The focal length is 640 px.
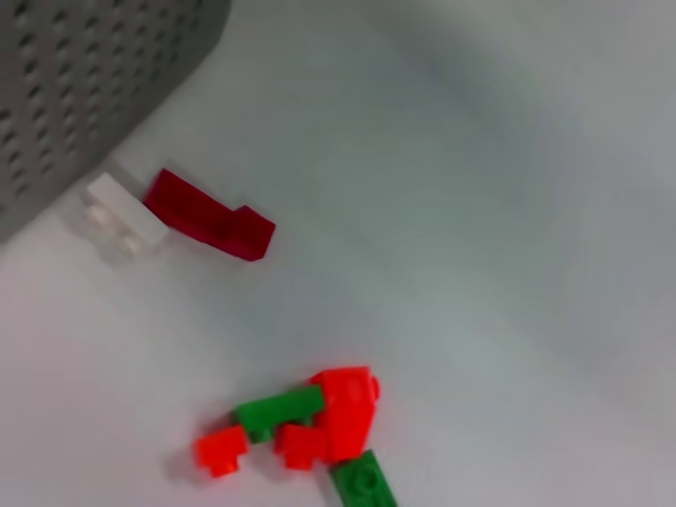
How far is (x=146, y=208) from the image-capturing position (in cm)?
23.0

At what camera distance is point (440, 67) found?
1.051ft

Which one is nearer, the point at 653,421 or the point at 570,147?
the point at 653,421

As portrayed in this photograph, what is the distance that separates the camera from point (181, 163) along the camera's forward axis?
0.256m

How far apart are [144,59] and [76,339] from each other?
0.316ft

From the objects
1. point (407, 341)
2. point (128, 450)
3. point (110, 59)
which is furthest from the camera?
point (407, 341)

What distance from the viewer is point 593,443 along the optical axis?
273mm

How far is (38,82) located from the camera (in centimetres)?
16.2

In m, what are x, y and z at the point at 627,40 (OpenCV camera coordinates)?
(0.173, -0.127, 0.378)

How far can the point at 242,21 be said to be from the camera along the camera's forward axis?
0.289 m

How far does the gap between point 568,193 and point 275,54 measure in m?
0.157

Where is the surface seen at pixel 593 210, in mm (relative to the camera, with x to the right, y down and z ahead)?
(129, -23, 320)

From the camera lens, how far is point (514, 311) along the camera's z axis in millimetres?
284

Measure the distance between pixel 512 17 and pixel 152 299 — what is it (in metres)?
0.248

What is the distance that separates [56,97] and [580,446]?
0.773 feet

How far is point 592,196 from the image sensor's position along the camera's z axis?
323 millimetres

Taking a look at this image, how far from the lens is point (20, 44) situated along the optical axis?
145mm

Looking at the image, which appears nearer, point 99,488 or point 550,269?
point 99,488

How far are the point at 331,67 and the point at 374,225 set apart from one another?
0.080m

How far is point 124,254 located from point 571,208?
210 millimetres

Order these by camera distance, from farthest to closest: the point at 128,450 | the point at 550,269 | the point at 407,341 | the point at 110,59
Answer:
the point at 550,269, the point at 407,341, the point at 128,450, the point at 110,59

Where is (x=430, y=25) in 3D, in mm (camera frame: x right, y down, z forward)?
(50, -118, 328)

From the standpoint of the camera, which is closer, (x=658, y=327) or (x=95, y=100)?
(x=95, y=100)
